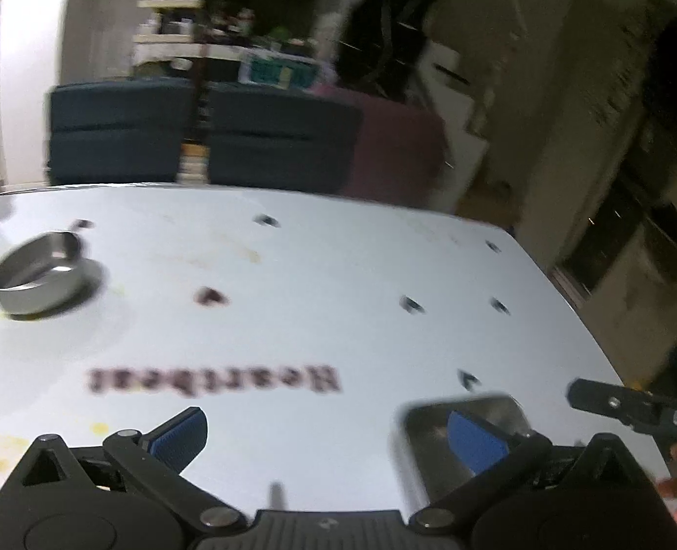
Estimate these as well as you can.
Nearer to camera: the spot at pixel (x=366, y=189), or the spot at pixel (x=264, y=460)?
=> spot at pixel (x=264, y=460)
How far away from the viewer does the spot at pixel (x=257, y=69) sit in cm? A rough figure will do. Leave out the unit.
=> 167
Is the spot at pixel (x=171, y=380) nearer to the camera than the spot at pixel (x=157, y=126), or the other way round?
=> spot at pixel (x=171, y=380)
